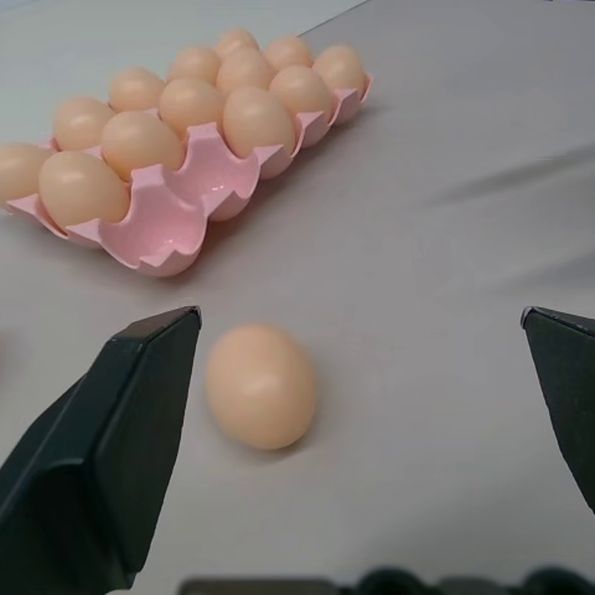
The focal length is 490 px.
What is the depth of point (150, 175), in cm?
24.9
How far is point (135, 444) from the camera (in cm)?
6.8
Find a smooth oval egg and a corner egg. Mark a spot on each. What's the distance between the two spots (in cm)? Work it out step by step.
Smooth oval egg: pixel (258, 120), depth: about 26.8 cm
Corner egg: pixel (136, 141), depth: about 25.5 cm
Difference in the image plane: about 6.4 cm
Depth difference = 26.8 - 25.5 = 1.3 cm
Total distance = sqrt(difference in the image plane^2 + depth difference^2) = sqrt(6.4^2 + 1.3^2) = 6.5 cm
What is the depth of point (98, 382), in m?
0.068
